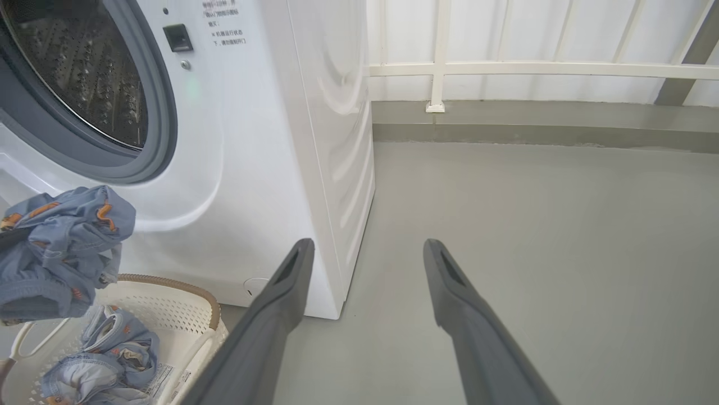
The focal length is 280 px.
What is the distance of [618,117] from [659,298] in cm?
73.2

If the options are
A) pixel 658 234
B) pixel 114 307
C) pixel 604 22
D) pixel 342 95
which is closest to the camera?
pixel 342 95

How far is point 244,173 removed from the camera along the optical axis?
30.1 centimetres

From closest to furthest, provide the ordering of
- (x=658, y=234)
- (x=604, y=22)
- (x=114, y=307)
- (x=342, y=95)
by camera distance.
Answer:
(x=342, y=95) < (x=114, y=307) < (x=658, y=234) < (x=604, y=22)

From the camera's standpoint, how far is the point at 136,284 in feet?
1.522

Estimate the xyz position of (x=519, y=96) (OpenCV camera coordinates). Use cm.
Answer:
(65.5, -42.0, 110.3)

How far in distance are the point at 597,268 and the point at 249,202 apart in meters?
0.653

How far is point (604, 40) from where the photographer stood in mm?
844

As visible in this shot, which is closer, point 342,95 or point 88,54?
point 342,95

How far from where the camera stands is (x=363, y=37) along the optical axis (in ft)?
1.690

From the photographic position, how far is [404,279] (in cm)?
56.2

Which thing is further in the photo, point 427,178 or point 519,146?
point 519,146

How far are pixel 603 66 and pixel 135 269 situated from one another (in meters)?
1.373

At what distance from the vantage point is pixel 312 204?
1.062ft

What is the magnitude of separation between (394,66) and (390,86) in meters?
0.142

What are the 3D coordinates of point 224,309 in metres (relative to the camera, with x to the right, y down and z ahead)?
(-0.255, 0.211, 0.541)

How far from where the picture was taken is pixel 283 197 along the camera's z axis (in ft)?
1.025

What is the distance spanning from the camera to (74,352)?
42.2cm

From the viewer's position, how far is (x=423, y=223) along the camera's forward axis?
2.269 ft

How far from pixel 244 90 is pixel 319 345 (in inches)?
16.22

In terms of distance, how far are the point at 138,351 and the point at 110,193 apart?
319 mm

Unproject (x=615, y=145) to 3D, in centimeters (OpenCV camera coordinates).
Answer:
(86.3, -18.3, 89.0)

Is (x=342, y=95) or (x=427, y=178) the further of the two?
(x=427, y=178)
